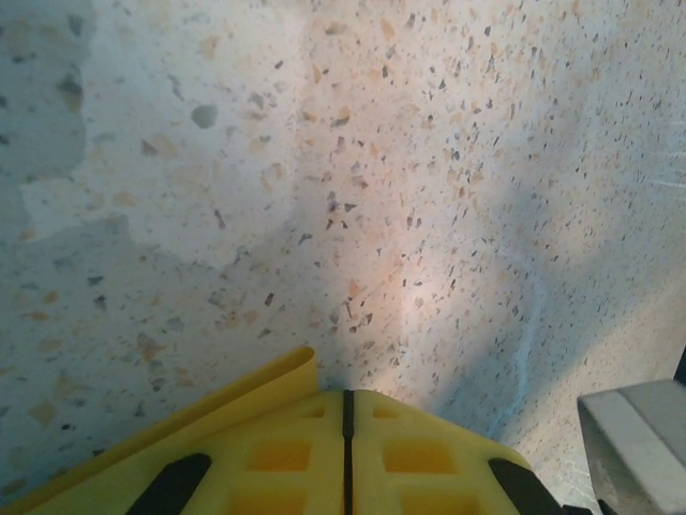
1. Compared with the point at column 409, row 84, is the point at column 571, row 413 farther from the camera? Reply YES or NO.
YES
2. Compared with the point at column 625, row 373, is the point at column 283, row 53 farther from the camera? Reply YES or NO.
NO
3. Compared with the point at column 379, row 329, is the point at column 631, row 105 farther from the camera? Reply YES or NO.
YES
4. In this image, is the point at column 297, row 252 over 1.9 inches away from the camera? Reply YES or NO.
YES
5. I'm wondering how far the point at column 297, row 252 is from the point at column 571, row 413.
Close to 9 inches.
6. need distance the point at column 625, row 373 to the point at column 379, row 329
The distance is about 12 inches.
